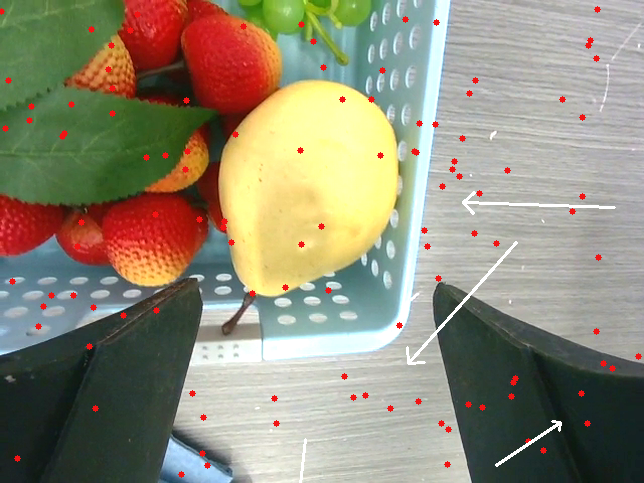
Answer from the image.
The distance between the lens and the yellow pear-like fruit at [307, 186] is 13.3 cm.
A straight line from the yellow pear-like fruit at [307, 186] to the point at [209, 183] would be 6.9 cm long.
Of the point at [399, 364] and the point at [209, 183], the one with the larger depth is the point at [399, 364].
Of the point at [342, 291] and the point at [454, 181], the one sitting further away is the point at [454, 181].
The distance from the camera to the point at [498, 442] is 9.4 cm.
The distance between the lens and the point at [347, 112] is 13.6 cm.
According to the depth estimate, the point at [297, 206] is 13.7 cm from the camera.
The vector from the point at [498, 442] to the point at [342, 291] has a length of 11.9 cm.
